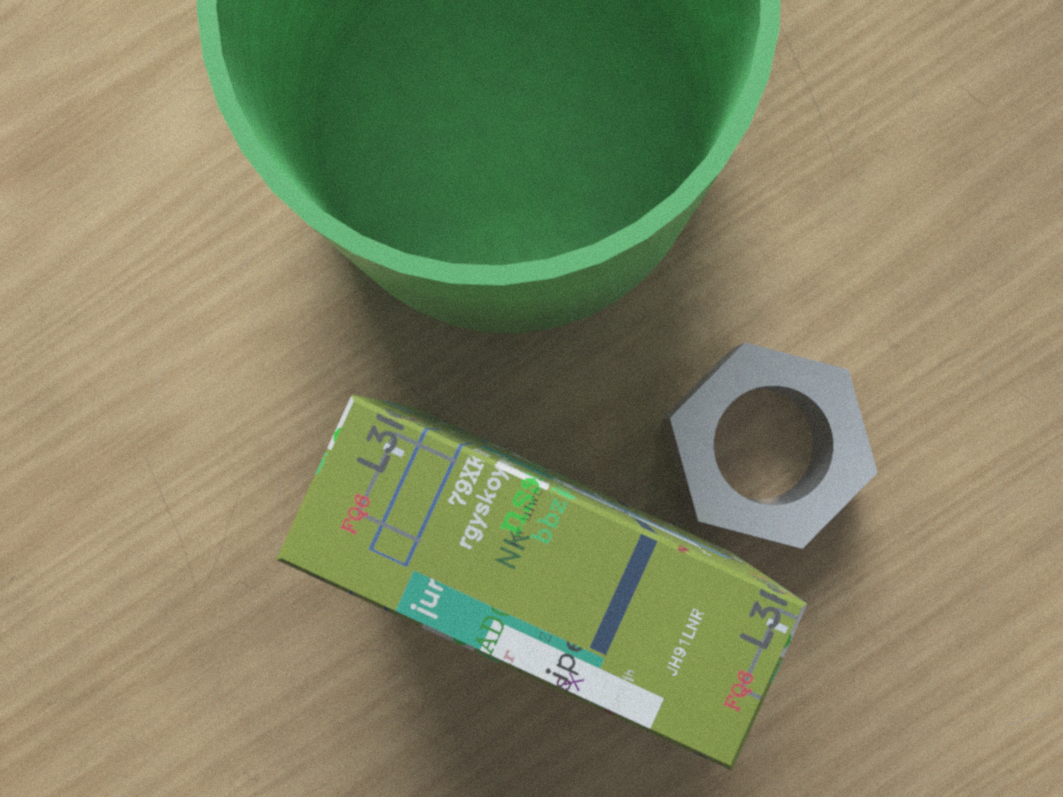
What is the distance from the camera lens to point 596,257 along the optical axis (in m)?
0.19

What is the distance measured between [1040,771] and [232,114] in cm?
22.0

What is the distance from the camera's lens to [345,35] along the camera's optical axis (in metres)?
0.27

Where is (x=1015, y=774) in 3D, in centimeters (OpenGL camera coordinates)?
(10.8, -8.4, -27.6)

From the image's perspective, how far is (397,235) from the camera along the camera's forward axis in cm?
27.7

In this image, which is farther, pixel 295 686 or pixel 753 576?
pixel 295 686

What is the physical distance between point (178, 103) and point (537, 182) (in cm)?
8.4

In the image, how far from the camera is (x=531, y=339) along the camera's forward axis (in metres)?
0.28

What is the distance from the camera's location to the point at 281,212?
28.1cm

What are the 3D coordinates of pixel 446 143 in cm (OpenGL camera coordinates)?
(-1.9, 5.7, -27.7)

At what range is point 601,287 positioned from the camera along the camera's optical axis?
0.23 meters

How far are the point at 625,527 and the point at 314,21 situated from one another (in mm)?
125

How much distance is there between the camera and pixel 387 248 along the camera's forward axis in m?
0.19

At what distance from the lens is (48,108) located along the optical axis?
0.927 ft

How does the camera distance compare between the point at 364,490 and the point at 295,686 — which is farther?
the point at 295,686

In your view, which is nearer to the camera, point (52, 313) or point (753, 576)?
point (753, 576)

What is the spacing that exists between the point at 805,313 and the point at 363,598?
132 mm
